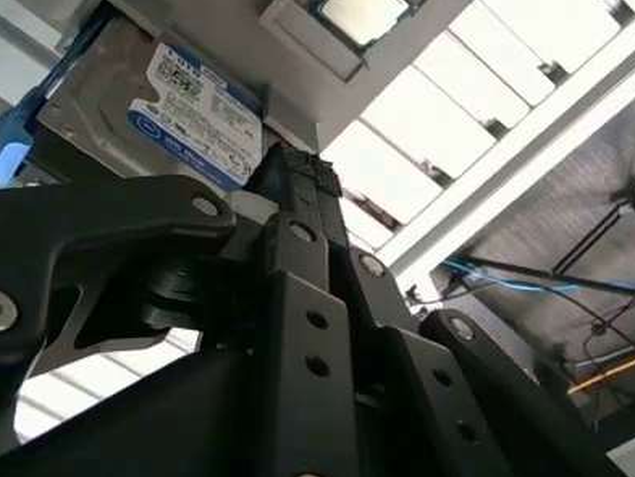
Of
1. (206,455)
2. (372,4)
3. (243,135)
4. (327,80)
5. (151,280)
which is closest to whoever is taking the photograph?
(206,455)

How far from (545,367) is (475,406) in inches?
61.57

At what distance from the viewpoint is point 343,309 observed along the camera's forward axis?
10.2 centimetres

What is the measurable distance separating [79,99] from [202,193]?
0.344 ft

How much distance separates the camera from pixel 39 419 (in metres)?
0.467

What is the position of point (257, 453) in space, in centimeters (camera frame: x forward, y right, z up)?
(6.8, -0.6, -2.3)

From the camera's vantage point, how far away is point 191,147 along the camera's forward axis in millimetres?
228

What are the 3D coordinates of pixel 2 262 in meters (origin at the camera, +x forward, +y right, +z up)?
(0.077, -0.039, -0.003)

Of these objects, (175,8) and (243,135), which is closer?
(243,135)

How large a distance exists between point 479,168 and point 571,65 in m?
0.071

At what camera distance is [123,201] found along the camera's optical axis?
0.327 ft

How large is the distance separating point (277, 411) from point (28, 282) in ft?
0.112

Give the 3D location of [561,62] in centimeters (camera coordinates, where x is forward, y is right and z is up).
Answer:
(34.0, 12.5, 9.1)

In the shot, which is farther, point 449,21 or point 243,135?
point 449,21

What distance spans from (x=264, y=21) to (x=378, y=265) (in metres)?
0.205

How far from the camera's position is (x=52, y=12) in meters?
0.168

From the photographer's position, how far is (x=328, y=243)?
0.426 ft

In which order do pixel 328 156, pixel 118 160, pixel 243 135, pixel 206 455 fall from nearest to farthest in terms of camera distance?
1. pixel 206 455
2. pixel 118 160
3. pixel 243 135
4. pixel 328 156

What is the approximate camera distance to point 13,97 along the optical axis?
12.92 inches

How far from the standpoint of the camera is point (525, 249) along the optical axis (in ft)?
4.766

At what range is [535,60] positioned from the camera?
0.340 meters

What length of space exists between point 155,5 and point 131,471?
0.872 feet

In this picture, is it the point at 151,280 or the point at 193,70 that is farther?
the point at 193,70
